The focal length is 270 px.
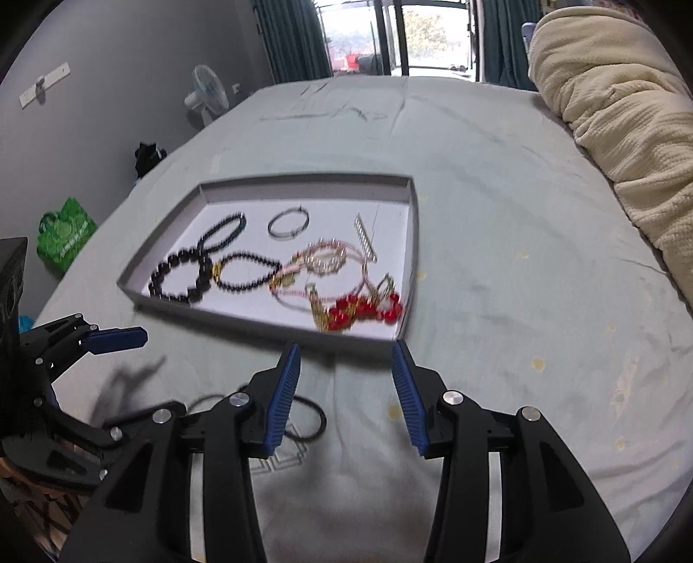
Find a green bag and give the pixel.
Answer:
[65, 234]

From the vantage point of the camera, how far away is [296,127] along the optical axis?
488 mm

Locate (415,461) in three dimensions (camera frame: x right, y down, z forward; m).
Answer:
(0.044, 0.109, 0.134)

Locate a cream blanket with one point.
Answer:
(615, 104)

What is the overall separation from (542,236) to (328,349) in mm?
250

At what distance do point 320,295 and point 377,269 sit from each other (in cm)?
5.4

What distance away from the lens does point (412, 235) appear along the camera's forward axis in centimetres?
22.0

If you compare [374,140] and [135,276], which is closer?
[135,276]

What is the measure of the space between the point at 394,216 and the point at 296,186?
0.122m

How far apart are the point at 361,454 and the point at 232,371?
11.2cm

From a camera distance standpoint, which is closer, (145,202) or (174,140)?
(145,202)

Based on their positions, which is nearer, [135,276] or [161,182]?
[135,276]

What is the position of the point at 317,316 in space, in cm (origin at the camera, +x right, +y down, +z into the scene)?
(-2.0, 2.5, 20.6)

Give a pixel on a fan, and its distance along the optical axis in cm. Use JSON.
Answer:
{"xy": [210, 95], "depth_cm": 122.4}

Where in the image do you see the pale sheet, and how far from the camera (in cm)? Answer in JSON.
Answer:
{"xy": [498, 195], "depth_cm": 27.1}

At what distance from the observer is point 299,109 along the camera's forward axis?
585mm

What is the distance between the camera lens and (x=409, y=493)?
0.121 metres

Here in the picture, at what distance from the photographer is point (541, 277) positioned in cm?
19.8

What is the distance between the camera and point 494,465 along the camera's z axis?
12.0cm

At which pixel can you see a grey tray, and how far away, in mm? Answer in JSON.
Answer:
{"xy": [414, 225], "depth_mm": 226}

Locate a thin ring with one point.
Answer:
(288,223)

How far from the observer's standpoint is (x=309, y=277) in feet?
0.764

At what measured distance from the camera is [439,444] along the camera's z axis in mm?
62
